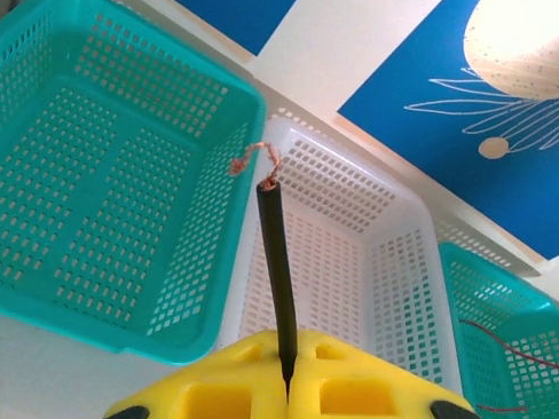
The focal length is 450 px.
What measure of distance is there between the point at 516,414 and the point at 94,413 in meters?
0.566

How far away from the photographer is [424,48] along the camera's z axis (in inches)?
19.67

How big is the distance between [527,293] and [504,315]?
5.3 centimetres

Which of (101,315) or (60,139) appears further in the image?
(60,139)

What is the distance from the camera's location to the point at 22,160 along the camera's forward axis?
438mm

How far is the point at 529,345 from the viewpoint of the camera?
0.676 m

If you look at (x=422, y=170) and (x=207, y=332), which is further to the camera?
(x=422, y=170)

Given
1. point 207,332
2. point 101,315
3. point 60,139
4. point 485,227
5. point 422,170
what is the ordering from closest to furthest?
point 207,332 → point 101,315 → point 60,139 → point 422,170 → point 485,227

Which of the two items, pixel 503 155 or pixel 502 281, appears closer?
pixel 503 155

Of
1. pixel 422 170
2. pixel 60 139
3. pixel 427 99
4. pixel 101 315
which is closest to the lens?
pixel 101 315

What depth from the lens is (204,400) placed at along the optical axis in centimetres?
7.3

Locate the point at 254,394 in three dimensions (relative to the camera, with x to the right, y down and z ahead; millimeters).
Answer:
(-4, 28, 70)

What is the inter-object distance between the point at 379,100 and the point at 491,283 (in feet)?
1.030

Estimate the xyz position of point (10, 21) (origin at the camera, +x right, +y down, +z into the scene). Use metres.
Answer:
(-0.239, -0.167, 0.390)

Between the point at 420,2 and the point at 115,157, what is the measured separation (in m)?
0.373

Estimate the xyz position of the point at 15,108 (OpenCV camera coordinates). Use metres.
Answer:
(-0.265, -0.102, 0.446)

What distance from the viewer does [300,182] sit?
0.600 metres

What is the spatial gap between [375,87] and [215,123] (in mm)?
201

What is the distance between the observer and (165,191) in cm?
51.6

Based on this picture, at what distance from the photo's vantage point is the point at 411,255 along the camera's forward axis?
584mm

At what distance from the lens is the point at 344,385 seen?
0.073 metres

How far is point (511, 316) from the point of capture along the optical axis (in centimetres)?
69.4

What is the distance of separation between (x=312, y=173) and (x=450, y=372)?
28.2 cm
